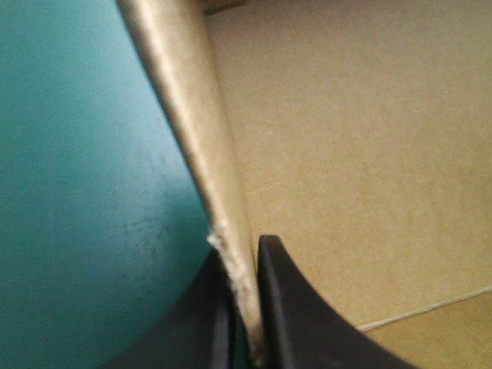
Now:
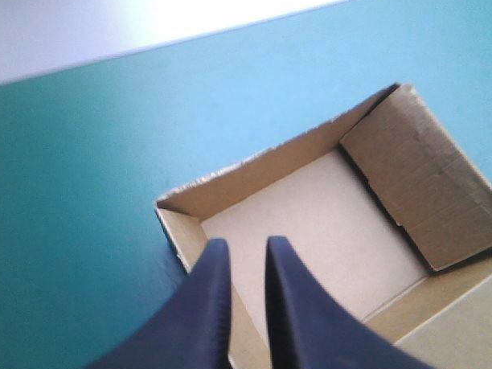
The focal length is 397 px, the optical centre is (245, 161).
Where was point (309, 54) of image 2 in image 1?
out of view
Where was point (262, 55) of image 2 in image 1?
out of view
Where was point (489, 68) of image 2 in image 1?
out of view
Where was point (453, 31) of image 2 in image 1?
out of view
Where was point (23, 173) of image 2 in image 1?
out of view
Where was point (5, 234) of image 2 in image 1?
out of view
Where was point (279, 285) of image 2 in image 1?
on the gripper
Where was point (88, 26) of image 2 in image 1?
out of view
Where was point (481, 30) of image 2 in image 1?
out of view
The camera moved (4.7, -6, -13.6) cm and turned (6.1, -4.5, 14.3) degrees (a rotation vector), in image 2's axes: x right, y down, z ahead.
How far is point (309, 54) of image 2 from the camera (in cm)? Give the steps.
In image 1: out of view, so can't triangulate
Estimated depth ≈ 55.7 cm
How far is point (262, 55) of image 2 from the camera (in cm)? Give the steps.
In image 1: out of view, so can't triangulate
Estimated depth ≈ 54.7 cm
